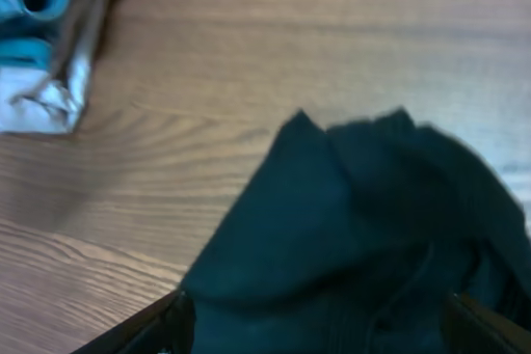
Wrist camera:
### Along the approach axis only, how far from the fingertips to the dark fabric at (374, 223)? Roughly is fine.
13cm

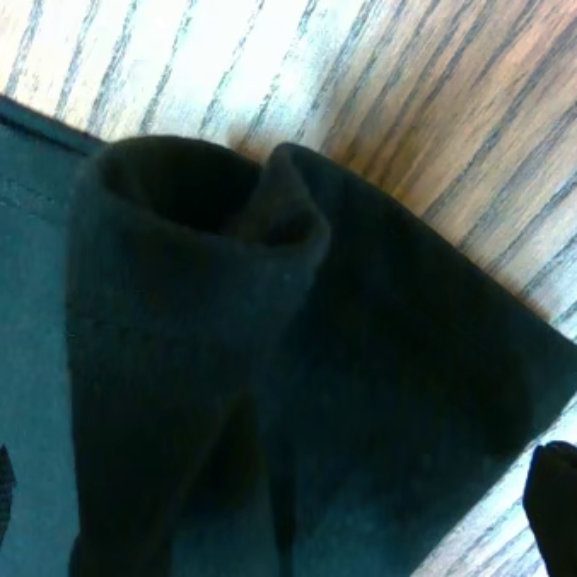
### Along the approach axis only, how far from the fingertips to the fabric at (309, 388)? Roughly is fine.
3cm

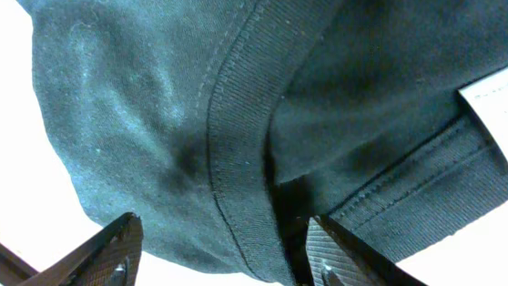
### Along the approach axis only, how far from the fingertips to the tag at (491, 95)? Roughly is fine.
1cm

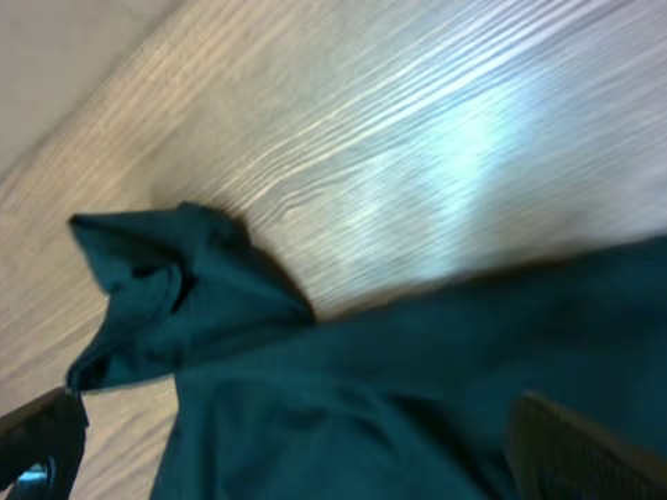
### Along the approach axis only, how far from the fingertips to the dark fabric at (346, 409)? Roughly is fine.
14cm

